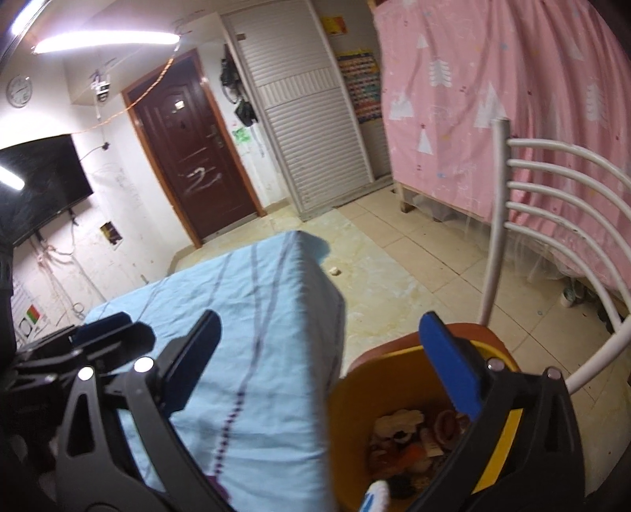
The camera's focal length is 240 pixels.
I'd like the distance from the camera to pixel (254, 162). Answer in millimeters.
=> 2343 mm.
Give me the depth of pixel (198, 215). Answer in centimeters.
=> 241.5 cm.
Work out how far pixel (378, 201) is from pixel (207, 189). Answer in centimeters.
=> 174.0 cm.
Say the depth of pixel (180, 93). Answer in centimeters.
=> 179.5 cm.
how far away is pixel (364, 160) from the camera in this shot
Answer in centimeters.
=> 206.1 cm.
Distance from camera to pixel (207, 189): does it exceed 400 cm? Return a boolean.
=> False
